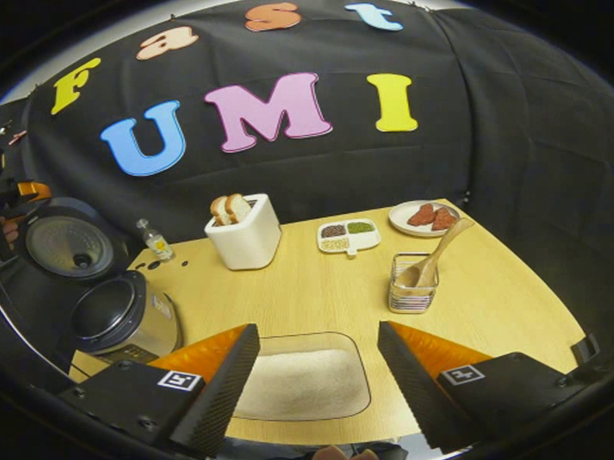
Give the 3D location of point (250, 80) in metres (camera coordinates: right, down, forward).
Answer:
(-0.176, -0.532, 0.550)

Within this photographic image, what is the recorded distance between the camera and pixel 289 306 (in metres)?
0.455

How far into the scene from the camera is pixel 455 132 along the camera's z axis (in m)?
0.669

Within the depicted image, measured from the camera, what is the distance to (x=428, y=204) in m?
0.693

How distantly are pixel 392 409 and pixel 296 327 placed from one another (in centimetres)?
24.9

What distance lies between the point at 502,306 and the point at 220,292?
0.640m

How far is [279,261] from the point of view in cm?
60.8

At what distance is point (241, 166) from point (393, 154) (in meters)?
0.515

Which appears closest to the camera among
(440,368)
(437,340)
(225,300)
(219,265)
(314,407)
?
(440,368)

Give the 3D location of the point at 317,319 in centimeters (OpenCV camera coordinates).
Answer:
(2.0, 18.7, 40.9)

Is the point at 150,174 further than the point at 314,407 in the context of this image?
Yes

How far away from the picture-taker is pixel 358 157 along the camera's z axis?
2.436 feet

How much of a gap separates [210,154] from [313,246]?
1.591 feet

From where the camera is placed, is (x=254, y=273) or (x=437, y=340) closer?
(x=437, y=340)

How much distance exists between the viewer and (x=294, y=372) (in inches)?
11.55

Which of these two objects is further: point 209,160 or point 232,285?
point 209,160

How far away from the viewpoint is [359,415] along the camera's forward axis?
211 millimetres

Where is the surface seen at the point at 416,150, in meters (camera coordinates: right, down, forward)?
(0.386, -0.334, 0.725)

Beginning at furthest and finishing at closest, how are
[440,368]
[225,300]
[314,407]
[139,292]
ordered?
[225,300], [139,292], [314,407], [440,368]

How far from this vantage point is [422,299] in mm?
347

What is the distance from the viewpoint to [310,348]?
0.336 meters

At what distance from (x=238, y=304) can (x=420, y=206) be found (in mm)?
636

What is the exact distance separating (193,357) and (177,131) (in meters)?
0.799
